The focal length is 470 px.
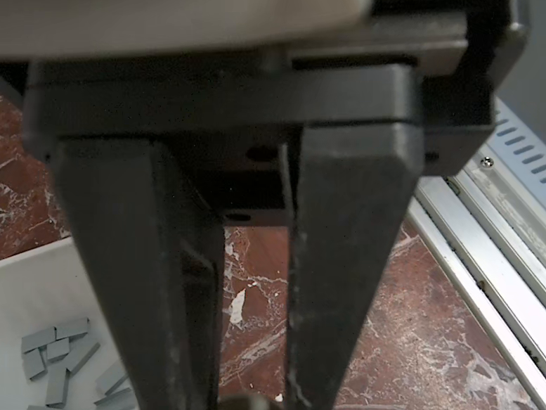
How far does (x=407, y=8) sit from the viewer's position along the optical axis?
90mm

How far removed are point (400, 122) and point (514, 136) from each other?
1.295 feet

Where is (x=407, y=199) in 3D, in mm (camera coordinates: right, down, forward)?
(21, 0, 79)

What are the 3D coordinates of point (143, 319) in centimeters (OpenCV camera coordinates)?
(-2.4, 2.0, 8.4)

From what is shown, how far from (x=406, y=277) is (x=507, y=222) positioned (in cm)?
9.0

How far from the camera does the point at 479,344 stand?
320mm

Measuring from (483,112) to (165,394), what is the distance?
81 millimetres

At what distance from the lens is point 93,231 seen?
83mm

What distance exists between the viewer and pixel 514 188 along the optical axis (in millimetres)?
394

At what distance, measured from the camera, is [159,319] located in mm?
84

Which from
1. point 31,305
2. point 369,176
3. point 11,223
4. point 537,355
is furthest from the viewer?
point 11,223

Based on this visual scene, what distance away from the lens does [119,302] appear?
8.4 cm

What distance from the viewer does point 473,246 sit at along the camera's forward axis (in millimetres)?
367

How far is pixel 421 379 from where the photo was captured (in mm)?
307

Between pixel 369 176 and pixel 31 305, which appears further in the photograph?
pixel 31 305

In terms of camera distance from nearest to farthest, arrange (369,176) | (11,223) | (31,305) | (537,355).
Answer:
(369,176), (537,355), (31,305), (11,223)

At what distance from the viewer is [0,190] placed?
45.3cm

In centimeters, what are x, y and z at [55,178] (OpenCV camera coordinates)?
(-3.9, -0.4, 8.4)

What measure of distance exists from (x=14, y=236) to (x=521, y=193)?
0.431m

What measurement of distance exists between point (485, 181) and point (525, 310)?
0.357 ft

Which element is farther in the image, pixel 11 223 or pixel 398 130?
pixel 11 223

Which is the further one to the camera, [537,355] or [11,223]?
[11,223]

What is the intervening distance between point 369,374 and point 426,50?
10.33 inches
